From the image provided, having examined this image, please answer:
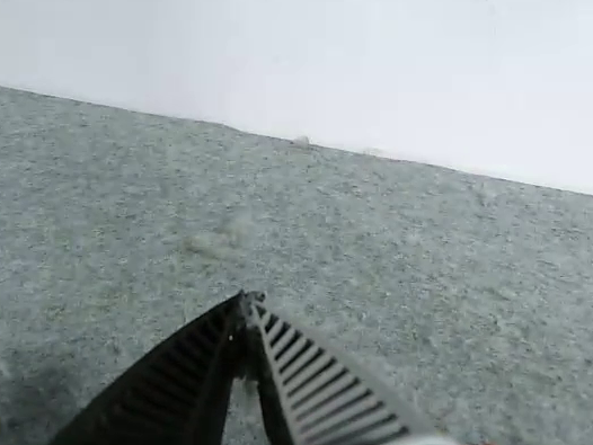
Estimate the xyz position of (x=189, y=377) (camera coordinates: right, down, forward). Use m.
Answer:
(-0.021, 0.031, 0.100)

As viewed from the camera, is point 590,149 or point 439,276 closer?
point 439,276

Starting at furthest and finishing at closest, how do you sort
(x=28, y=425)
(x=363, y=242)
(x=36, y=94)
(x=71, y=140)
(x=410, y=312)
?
1. (x=36, y=94)
2. (x=71, y=140)
3. (x=363, y=242)
4. (x=410, y=312)
5. (x=28, y=425)

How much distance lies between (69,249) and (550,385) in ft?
0.874

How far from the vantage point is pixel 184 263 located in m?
0.290

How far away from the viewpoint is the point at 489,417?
24.1 cm

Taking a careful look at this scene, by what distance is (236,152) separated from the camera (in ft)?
1.305

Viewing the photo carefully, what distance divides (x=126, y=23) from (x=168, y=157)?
12.7 cm

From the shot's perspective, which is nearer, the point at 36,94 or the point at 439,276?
the point at 439,276

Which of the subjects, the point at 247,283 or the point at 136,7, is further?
the point at 136,7

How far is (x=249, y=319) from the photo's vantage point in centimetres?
12.4

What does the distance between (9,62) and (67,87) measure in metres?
0.053

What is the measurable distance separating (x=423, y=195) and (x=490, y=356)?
0.490 feet

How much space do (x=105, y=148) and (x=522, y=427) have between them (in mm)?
318

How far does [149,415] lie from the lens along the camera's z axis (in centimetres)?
8.8

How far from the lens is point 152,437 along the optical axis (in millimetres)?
83

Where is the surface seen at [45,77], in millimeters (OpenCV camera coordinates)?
(-222, -128, 445)

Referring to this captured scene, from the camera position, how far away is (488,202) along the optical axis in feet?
1.301

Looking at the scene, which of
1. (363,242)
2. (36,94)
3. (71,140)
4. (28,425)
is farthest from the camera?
(36,94)

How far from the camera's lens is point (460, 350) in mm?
271

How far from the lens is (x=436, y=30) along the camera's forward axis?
0.396 m

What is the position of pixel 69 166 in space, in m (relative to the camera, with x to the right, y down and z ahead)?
(-0.158, -0.039, 0.348)

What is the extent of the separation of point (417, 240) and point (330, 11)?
188 millimetres
